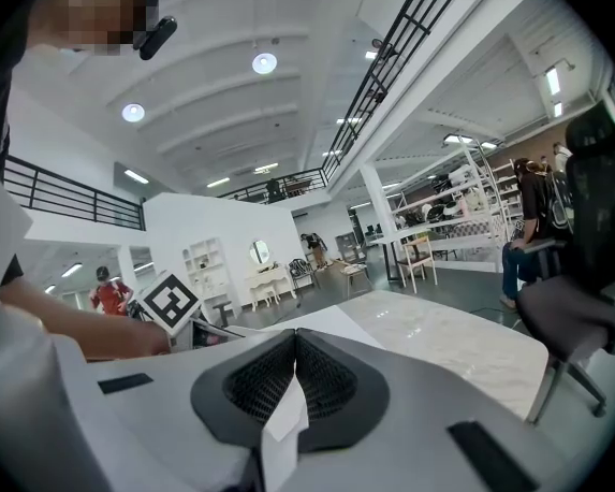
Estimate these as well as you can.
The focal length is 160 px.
depth check: the spot at (245, 117) beyond the spot at (225, 265)? Answer yes or no.
Answer: yes
Camera-to-spot at (239, 207) range in meters? Roughly is fine. Number only.
Answer: 3.6
Please identify which of the spot at (219, 288) and the spot at (252, 144) is nearest the camera.
Answer: spot at (219, 288)
Work out how far the spot at (245, 117) is from the spot at (219, 288). Report lengths in meters. Roughly is fine. Number only.
Answer: 5.4
Please give distance of the spot at (252, 144) from the spot at (381, 222). Report lengths in meters. Roughly is fine. Number only.
Answer: 5.7
